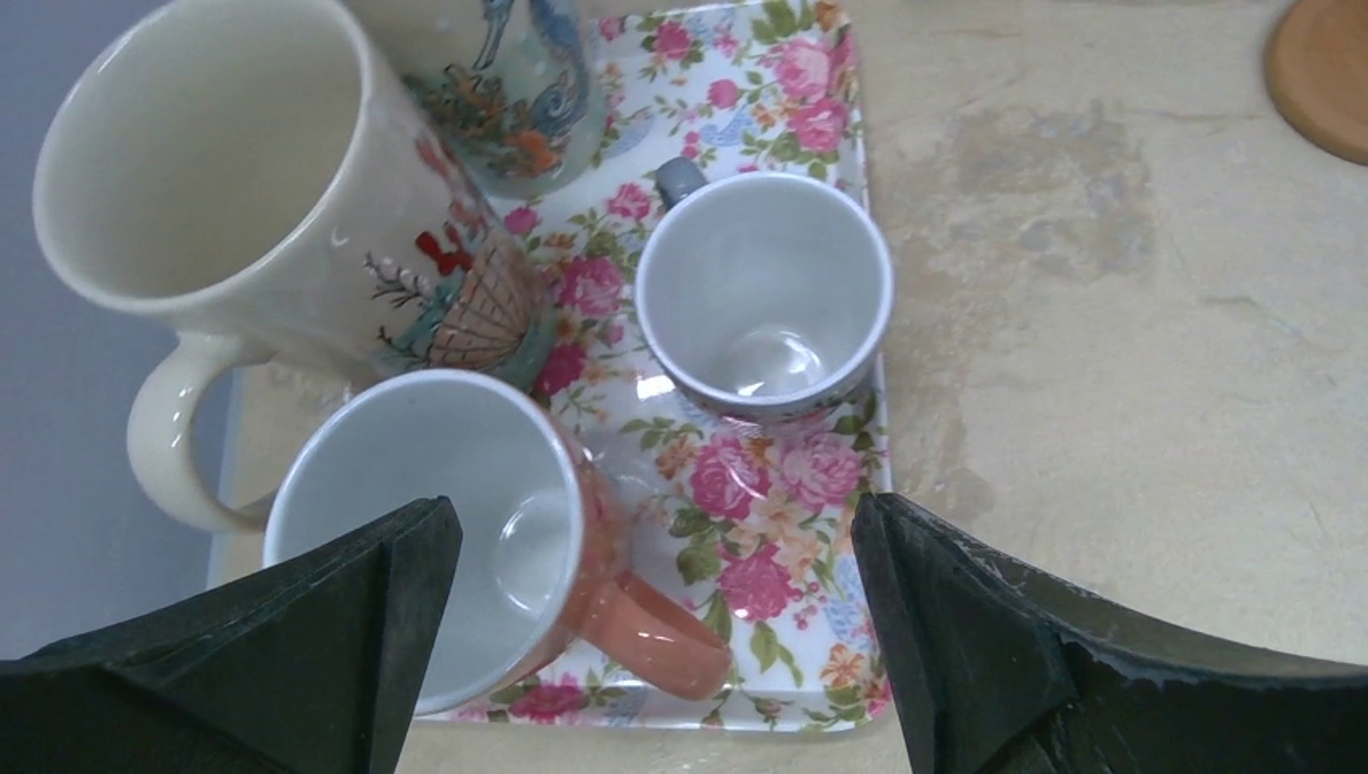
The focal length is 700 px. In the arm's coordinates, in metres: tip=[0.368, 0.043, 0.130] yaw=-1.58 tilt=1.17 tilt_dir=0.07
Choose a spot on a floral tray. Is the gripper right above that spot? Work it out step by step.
Floral tray: pixel (728, 76)
Going straight down, the gripper lands at: (725, 562)
Error right in the image: about 0.005 m
Error up in the image: about 0.212 m
Image right, in the arm's axes = (cos(yaw), sin(yaw)) = (cos(-1.58), sin(-1.58)) = (-0.009, -1.000)
Image up, in the arm's axes = (-sin(yaw), cos(yaw)) = (1.000, -0.009)
Move = error right * image right + error up * image up = 0.005 * (-0.009, -1.000) + 0.212 * (1.000, -0.009) = (0.212, -0.007) m
Target = tip + move = (0.368, 0.043) + (0.212, -0.007) = (0.580, 0.036) m
Distance to move = sqrt(0.212^2 + (-0.007)^2) = 0.212 m
Lined up (within 0.02 m)? 0.212 >= 0.02, so no
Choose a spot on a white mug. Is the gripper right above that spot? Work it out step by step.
White mug: pixel (767, 265)
Going straight down, the gripper lands at: (725, 562)
Error right in the image: about 0.021 m
Error up in the image: about 0.089 m
Image right, in the arm's axes = (cos(yaw), sin(yaw)) = (cos(-1.58), sin(-1.58)) = (-0.009, -1.000)
Image up, in the arm's axes = (-sin(yaw), cos(yaw)) = (1.000, -0.009)
Move = error right * image right + error up * image up = 0.021 * (-0.009, -1.000) + 0.089 * (1.000, -0.009) = (0.089, -0.022) m
Target = tip + move = (0.368, 0.043) + (0.089, -0.022) = (0.457, 0.021) m
Distance to move = sqrt(0.089^2 + (-0.022)^2) = 0.092 m
Lined up (within 0.02 m)? 0.092 >= 0.02, so no
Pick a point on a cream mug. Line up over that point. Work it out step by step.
Cream mug: pixel (263, 213)
Going straight down, the gripper lands at: (725, 562)
Error right in the image: about -0.125 m
Error up in the image: about 0.093 m
Image right, in the arm's axes = (cos(yaw), sin(yaw)) = (cos(-1.58), sin(-1.58)) = (-0.009, -1.000)
Image up, in the arm's axes = (-sin(yaw), cos(yaw)) = (1.000, -0.009)
Move = error right * image right + error up * image up = -0.125 * (-0.009, -1.000) + 0.093 * (1.000, -0.009) = (0.094, 0.124) m
Target = tip + move = (0.368, 0.043) + (0.094, 0.124) = (0.462, 0.167) m
Distance to move = sqrt(0.094^2 + 0.124^2) = 0.156 m
Lined up already (within 0.02 m)? 0.156 >= 0.02, so no
